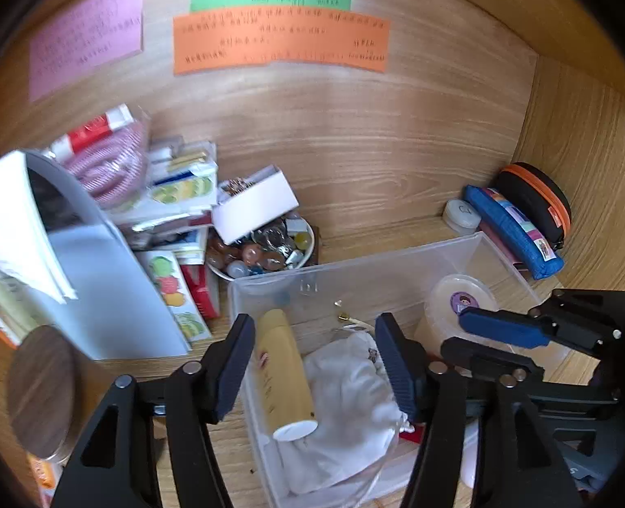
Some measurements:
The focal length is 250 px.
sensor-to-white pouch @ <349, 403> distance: 130 mm
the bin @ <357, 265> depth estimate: 194 mm
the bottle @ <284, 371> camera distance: 150 mm
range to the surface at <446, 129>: 274 mm
